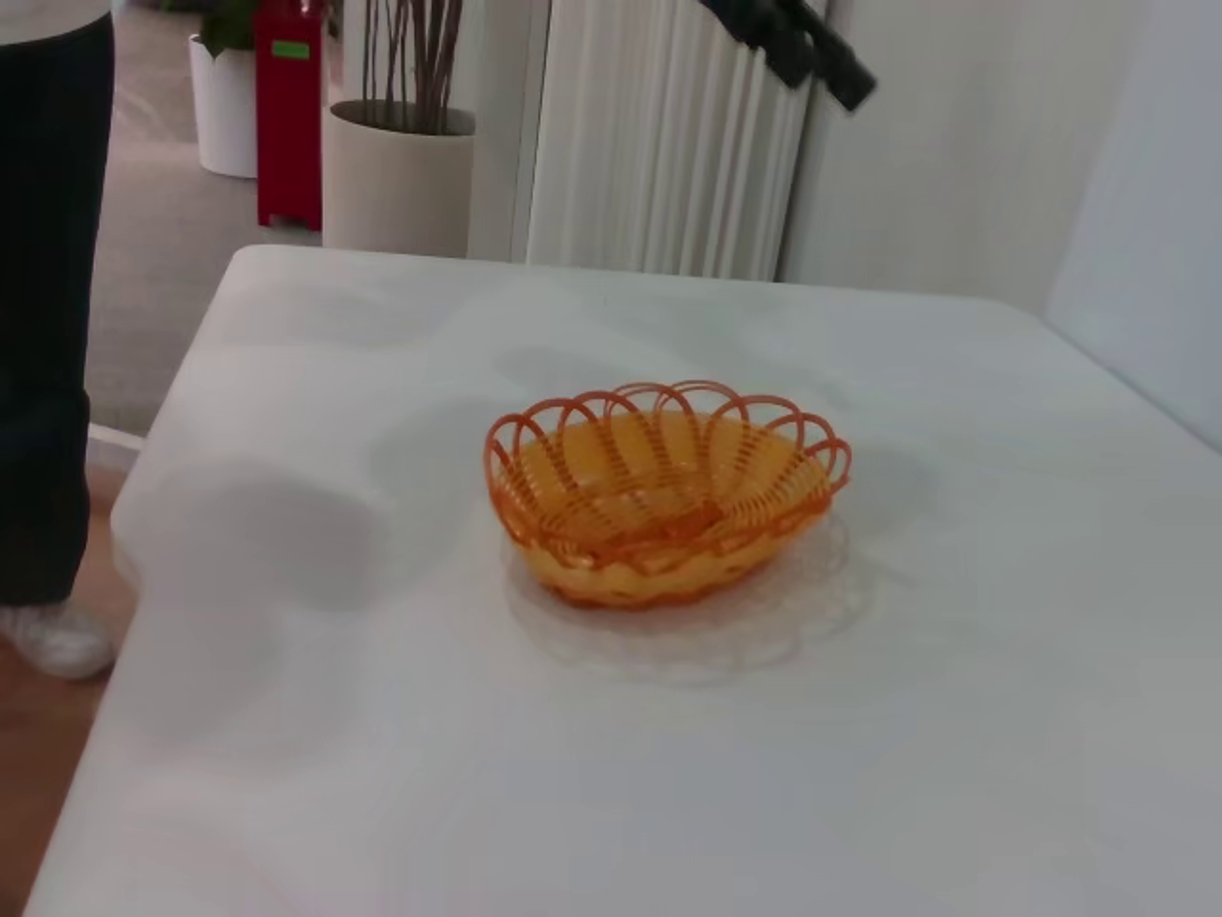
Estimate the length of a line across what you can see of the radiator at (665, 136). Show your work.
Physical span ~ 37.9 cm
Edge pixels: (540, 125), (799, 148)
Apparent span = sqrt((799 - 540)**2 + (148 - 125)**2) = 260 px
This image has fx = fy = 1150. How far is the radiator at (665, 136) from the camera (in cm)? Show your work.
Distance = focal length * physical span / apparent span = 1150 * 37.9 / 260 = 167.6 cm
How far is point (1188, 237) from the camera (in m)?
0.74
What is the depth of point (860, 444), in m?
0.64
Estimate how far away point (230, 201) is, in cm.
295.5
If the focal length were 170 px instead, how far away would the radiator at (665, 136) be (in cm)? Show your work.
Distance = focal length * physical span / apparent span = 170 * 37.9 / 260 = 24.8 cm
